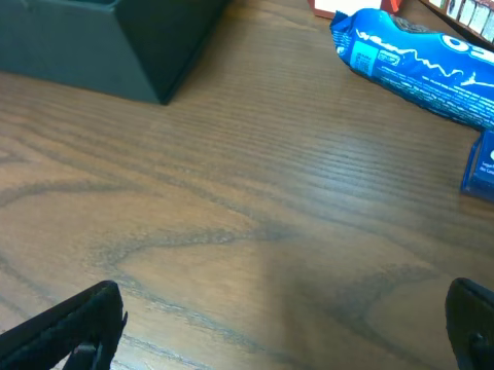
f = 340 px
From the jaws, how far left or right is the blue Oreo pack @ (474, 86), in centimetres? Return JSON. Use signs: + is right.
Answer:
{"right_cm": 11.7}
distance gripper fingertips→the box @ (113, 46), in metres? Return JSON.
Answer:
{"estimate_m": 0.189}
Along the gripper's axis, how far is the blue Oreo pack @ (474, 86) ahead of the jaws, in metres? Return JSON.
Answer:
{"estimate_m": 0.134}
